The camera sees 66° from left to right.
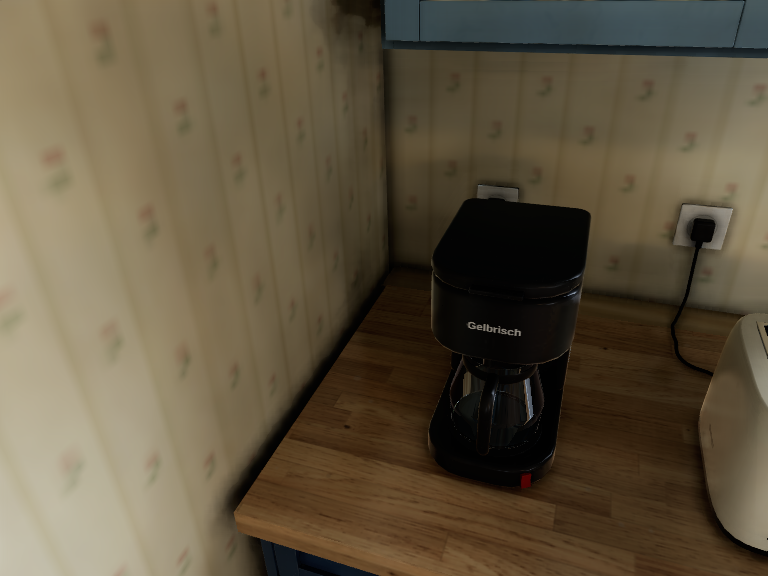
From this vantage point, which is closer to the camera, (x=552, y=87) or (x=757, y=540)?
(x=757, y=540)

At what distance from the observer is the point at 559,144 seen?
1.108 m

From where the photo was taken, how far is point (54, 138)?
470mm

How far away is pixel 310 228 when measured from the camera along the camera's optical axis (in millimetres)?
942

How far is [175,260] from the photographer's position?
635mm

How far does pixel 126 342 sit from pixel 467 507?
1.555 ft

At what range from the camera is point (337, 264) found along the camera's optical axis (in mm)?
1072

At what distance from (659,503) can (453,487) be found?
268 millimetres

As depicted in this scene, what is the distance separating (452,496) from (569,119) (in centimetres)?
70.3

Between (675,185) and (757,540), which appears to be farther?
(675,185)

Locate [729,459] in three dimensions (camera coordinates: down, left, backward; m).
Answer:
(0.207, -0.417, -0.709)

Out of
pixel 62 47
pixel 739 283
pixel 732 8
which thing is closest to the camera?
pixel 62 47

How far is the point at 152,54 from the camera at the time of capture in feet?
1.833

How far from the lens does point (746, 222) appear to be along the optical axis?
1.066 m

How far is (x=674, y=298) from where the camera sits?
1181 millimetres

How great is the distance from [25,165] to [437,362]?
0.731 meters

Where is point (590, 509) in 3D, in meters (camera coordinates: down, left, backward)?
(0.288, -0.269, -0.765)

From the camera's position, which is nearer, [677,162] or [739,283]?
[677,162]

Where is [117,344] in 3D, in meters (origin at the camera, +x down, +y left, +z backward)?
(0.055, 0.259, -0.571)

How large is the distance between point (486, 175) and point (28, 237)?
89.2 centimetres

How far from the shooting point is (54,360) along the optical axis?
502 millimetres

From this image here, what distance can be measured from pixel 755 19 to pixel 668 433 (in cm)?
56.2

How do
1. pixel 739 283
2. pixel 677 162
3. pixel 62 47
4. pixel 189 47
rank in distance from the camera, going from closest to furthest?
pixel 62 47 → pixel 189 47 → pixel 677 162 → pixel 739 283
